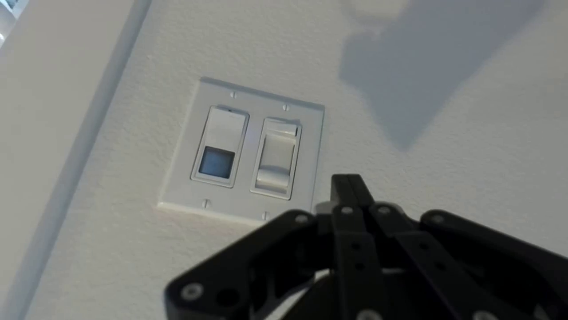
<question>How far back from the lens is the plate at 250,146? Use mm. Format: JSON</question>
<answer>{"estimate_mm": 267}</answer>
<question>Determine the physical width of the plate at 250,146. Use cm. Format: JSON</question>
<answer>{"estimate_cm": 11.5}</answer>
